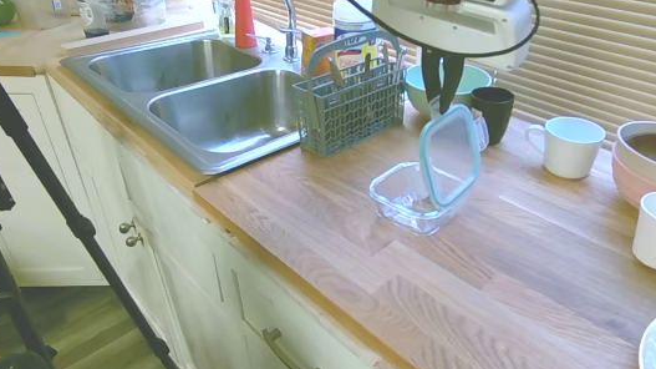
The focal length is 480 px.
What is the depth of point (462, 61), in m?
0.596
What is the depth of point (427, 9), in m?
0.561
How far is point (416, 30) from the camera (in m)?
0.585
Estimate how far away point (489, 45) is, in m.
0.533
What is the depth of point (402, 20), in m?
0.590
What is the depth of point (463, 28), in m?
0.541
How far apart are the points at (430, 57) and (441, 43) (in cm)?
3.6
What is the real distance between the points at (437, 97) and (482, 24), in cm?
13.6
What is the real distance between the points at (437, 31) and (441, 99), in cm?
9.7
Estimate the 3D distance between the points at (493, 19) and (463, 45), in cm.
5.0
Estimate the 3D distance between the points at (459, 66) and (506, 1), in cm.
13.0
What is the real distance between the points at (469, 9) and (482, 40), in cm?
3.7
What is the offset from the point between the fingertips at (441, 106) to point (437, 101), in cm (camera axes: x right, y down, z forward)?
-0.6, -0.6, -0.9
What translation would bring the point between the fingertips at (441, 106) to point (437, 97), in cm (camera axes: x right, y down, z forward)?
-0.7, -1.0, -1.3
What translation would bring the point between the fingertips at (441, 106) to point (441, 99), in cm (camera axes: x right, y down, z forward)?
-0.3, -0.7, -2.3
